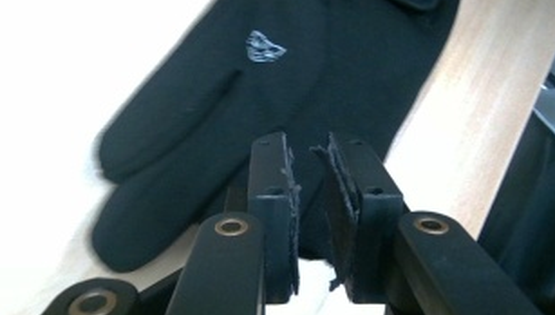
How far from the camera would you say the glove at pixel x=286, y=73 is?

Close to 16.7 cm.

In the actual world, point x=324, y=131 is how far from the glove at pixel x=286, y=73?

They're about 3.0 cm apart.

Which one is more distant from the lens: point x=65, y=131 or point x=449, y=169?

Point x=449, y=169, I'd say.

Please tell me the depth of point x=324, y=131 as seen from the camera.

I'd say 17.3 cm.

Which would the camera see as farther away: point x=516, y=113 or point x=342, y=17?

The more distant is point x=516, y=113.

